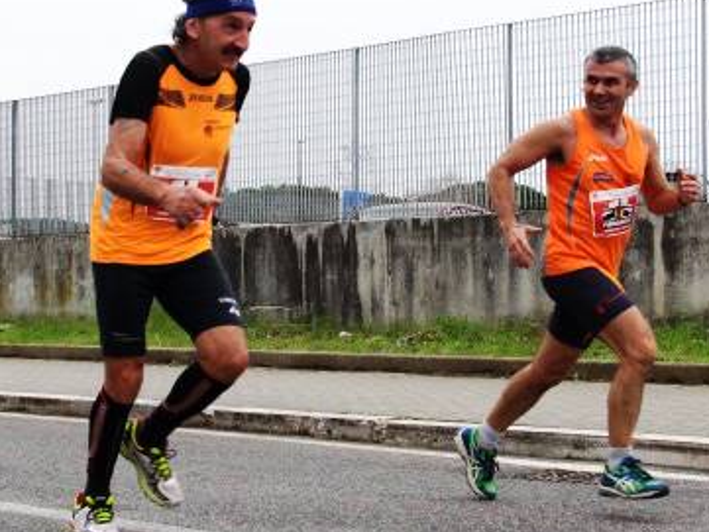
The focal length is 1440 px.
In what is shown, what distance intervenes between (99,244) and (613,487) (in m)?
2.37

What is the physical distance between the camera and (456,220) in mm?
14384

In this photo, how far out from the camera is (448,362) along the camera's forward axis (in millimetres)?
12514

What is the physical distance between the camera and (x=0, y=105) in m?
19.7

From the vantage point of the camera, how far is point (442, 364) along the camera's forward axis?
12.6m

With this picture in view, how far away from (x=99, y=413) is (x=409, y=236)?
963 centimetres

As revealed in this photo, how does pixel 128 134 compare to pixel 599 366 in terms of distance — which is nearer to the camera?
pixel 128 134

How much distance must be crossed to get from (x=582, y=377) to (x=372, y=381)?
1704mm

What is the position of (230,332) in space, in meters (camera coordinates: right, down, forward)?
(-0.44, 0.24, 5.16)

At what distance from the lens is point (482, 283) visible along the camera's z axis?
1407cm

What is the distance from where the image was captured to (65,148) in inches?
736

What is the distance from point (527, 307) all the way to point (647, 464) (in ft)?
20.0

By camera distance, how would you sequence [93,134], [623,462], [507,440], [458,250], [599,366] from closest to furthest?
[623,462]
[507,440]
[599,366]
[458,250]
[93,134]

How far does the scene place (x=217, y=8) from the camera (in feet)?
16.2

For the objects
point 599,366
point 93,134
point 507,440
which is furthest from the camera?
point 93,134

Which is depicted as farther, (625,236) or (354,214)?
(354,214)

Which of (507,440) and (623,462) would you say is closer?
(623,462)

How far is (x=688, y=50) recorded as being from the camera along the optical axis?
13274mm

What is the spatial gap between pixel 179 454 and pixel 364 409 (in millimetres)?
1789

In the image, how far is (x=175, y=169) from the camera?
16.6 ft

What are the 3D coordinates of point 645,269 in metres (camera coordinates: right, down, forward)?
(2.61, 0.03, 12.99)

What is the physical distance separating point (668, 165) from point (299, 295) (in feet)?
14.7

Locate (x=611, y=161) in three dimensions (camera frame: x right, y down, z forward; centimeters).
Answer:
(107, -43, 603)
